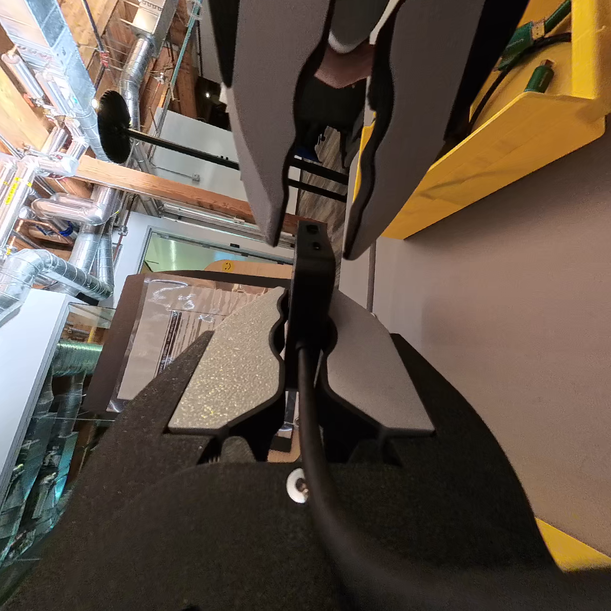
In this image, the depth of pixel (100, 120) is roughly 59.3 inches.
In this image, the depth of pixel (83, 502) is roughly 2.0 inches.
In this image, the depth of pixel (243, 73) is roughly 3.2 inches.
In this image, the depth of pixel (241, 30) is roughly 3.1 inches.
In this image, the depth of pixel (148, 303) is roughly 18.3 inches.
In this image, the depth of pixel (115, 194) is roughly 113.4 inches.
